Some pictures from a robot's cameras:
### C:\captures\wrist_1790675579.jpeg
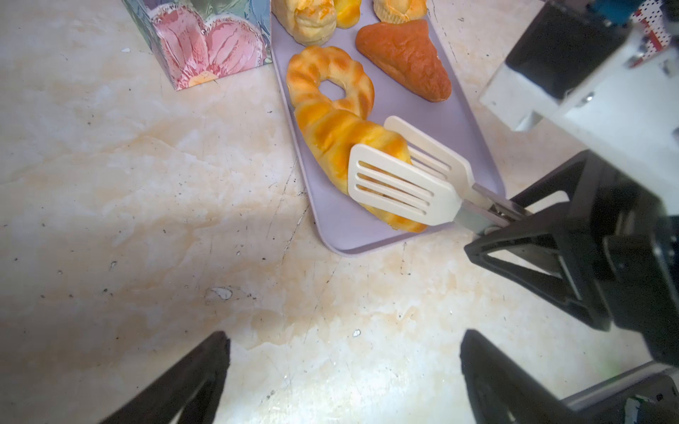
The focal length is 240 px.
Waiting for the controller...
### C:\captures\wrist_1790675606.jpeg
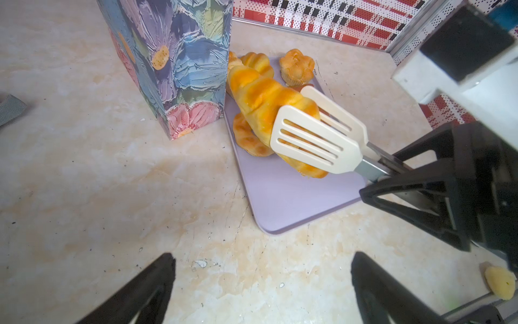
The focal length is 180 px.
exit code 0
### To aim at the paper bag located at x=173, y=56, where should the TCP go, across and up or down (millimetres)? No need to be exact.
Left: 99 mm, up: 93 mm

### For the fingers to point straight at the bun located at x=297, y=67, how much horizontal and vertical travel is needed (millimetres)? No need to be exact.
Right: 85 mm, up: 78 mm

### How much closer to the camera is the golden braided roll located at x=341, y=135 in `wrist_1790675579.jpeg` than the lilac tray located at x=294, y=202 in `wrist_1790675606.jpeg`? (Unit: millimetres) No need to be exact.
138 mm

